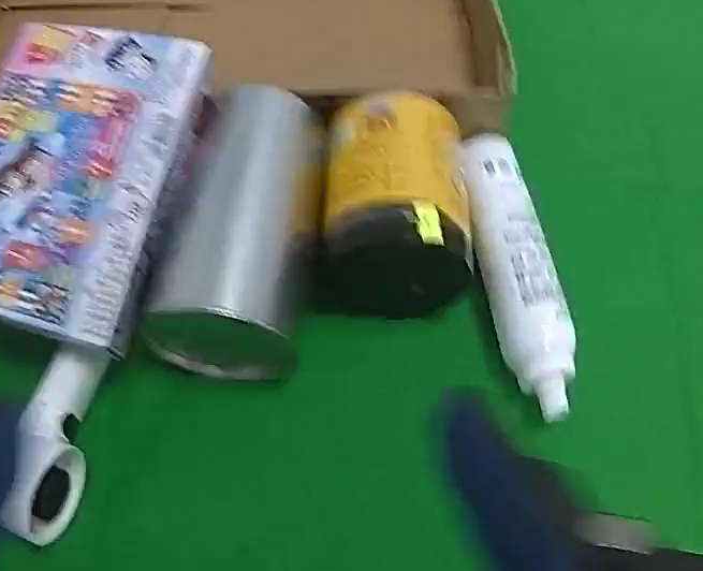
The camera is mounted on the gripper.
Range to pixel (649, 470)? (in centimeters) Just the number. 34.7
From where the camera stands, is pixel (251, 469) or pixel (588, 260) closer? pixel (251, 469)
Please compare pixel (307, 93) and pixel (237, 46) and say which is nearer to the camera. pixel (307, 93)
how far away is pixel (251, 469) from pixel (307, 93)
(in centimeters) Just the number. 21.6
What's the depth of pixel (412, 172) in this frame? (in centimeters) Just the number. 35.1
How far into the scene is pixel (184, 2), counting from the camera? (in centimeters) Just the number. 52.3
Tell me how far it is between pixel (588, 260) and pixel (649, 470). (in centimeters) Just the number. 14.2
